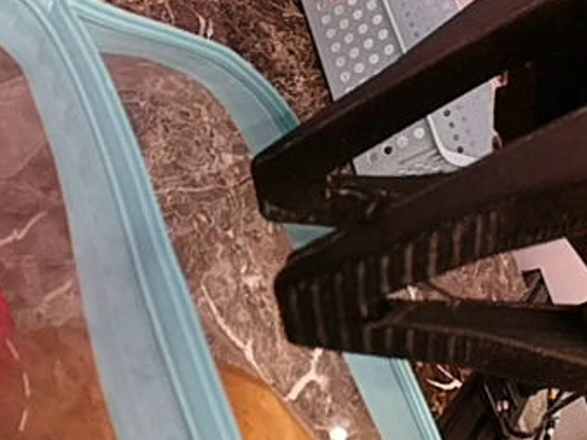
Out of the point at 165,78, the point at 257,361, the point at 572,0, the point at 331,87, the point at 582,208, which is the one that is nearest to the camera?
the point at 582,208

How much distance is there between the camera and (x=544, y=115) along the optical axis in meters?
0.120

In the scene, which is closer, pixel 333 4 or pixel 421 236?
pixel 421 236

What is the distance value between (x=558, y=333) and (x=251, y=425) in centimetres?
6.5

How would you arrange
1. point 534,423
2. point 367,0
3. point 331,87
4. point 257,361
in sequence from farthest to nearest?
point 534,423 > point 331,87 > point 367,0 > point 257,361

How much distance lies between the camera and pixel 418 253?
0.082 metres

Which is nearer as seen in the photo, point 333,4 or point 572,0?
point 572,0

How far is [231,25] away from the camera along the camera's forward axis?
1.413 feet

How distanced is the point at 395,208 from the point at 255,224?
0.290 m

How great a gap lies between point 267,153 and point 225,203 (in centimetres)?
24.9

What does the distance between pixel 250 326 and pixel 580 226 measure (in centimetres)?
27.7

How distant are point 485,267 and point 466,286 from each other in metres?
0.066

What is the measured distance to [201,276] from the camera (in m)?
0.324

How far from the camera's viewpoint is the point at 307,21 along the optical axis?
0.519m

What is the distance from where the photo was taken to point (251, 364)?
32.7 centimetres

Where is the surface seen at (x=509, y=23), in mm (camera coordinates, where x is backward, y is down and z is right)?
(-105, -38, 41)

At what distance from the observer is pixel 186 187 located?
0.340 meters

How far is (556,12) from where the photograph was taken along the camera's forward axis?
105mm

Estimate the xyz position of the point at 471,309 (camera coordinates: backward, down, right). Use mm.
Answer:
(-98, 15, 31)

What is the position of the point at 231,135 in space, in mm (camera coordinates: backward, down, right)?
(-386, -55, -41)

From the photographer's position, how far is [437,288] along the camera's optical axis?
20.32 inches

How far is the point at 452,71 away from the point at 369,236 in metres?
0.044
